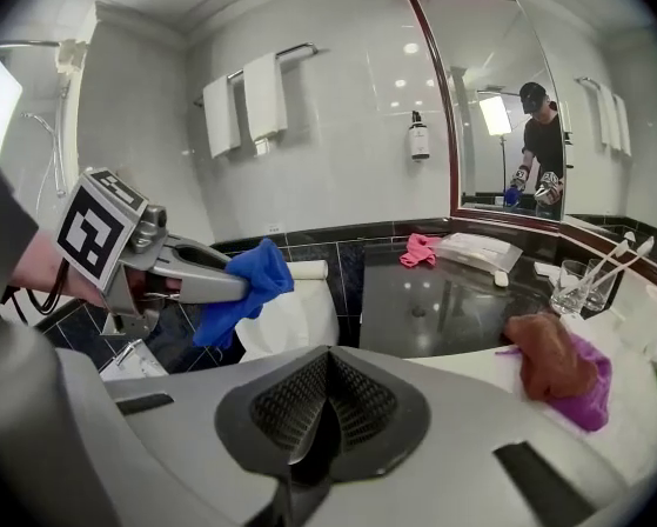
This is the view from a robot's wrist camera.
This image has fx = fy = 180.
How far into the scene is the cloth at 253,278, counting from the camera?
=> 6.7 in
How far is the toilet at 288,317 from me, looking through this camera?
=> 24.2 in
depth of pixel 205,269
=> 5.9 in
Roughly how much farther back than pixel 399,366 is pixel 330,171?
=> 21.9 in
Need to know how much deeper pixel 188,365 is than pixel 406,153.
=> 4.8 in
